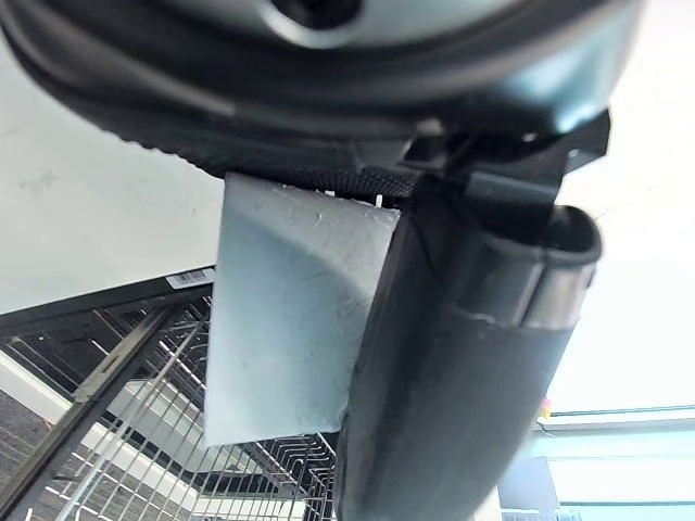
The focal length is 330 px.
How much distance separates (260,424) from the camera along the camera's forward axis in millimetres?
89

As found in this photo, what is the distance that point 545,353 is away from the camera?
5.3 cm

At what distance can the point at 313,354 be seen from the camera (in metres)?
0.088

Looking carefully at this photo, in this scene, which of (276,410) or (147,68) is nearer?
(147,68)

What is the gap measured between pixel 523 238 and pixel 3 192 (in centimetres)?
40.0

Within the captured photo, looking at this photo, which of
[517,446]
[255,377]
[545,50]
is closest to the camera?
[545,50]

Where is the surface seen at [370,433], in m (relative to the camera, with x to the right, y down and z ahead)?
(0.002, 0.034, 0.069)

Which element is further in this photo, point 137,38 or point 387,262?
point 387,262

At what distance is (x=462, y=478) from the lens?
0.064 metres

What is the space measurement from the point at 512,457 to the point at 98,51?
0.310 ft

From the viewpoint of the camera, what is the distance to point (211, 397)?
8.6 cm

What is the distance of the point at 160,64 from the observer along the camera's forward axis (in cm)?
4.4

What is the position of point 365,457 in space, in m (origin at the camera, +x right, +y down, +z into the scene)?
(0.001, 0.040, 0.072)

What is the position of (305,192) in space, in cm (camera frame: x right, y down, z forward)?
(-1.4, -2.0, 8.1)

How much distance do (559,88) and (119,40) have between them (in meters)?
0.059

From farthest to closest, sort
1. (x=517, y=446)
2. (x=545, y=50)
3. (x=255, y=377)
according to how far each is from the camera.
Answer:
(x=255, y=377) > (x=517, y=446) > (x=545, y=50)

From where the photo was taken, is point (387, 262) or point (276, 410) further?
point (276, 410)

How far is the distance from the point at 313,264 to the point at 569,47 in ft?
0.210

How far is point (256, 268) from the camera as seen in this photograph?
82 mm

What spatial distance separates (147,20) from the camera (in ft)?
0.131

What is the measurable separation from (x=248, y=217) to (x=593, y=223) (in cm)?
7.1

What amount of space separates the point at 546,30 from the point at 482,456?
2.67 inches

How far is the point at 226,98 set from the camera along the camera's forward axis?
4.6 cm
